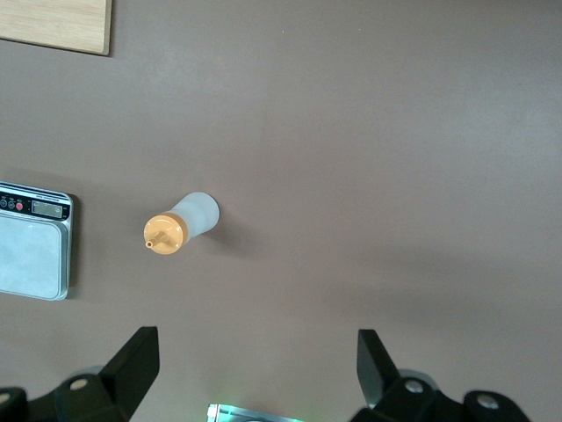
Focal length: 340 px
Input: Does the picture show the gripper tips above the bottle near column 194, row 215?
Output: no
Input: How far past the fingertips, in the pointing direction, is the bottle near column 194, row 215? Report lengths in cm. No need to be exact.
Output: about 33 cm
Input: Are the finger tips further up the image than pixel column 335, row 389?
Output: yes
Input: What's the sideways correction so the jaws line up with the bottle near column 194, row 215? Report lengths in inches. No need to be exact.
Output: 4 in to the left
